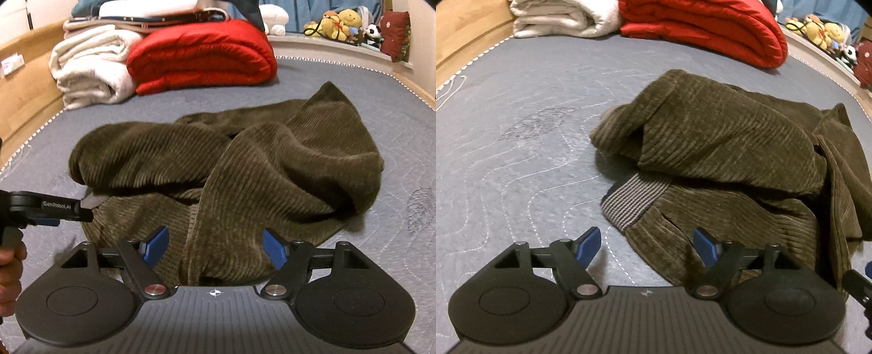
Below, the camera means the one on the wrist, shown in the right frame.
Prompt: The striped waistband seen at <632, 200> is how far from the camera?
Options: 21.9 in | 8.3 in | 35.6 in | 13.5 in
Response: 8.3 in

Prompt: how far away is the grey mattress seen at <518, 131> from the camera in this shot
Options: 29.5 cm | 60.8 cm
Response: 29.5 cm

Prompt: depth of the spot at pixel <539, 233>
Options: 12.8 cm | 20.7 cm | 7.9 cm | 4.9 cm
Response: 20.7 cm

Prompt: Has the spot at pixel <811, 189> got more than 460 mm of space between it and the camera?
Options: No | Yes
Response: No

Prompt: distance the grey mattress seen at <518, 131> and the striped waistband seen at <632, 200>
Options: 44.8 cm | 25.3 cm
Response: 25.3 cm

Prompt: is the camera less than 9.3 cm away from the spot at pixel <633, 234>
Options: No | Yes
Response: No

